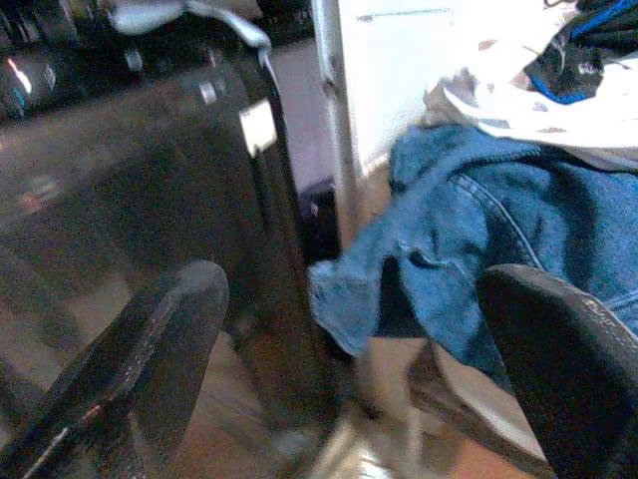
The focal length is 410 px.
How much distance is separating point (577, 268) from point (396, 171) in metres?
0.189

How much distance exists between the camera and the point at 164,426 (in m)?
0.070

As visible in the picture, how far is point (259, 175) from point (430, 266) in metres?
0.284

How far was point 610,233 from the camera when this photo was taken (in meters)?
0.247

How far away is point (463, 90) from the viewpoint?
14.21 inches

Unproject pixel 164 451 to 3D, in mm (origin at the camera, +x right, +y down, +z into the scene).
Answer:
(-28, 37, 70)

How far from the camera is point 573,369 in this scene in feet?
0.228

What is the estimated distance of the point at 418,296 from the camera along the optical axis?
1.128 feet

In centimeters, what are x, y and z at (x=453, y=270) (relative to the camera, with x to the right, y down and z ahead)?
(10.9, 2.5, 34.1)

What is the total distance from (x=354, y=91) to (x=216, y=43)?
0.196 metres

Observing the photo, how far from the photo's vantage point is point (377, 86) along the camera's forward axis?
1.811ft

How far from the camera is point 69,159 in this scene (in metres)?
0.339

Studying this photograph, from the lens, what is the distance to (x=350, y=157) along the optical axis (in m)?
0.630

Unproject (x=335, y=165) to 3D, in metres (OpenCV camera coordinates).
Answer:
(0.019, -0.125, 0.659)

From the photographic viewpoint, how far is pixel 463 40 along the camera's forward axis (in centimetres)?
47.6

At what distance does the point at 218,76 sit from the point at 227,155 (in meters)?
0.089

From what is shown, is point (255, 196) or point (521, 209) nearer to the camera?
point (521, 209)

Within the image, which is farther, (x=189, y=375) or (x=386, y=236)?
(x=386, y=236)

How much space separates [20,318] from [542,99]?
1.536ft

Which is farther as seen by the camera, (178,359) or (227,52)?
(227,52)

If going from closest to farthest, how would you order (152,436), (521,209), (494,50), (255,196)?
1. (152,436)
2. (521,209)
3. (494,50)
4. (255,196)

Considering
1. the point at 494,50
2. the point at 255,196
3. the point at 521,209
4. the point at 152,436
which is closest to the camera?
the point at 152,436

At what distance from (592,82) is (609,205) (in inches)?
5.00
